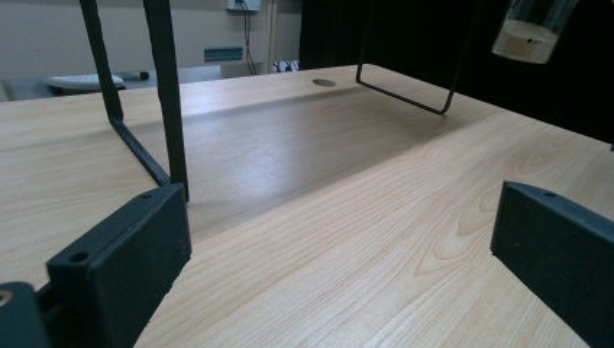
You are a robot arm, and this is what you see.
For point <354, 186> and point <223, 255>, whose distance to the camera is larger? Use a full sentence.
Between point <354, 186> and point <223, 255>, the more distant from the lens is point <354, 186>.

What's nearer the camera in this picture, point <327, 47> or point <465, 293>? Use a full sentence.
Comparing point <327, 47> with point <465, 293>, the nearer to the camera is point <465, 293>.

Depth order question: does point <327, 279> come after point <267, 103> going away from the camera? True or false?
False.

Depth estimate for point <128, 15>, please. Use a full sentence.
Point <128, 15> has a depth from the camera of 52.3 in.

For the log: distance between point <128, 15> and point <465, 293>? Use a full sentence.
Between point <128, 15> and point <465, 293>, the distance is 63.0 in.

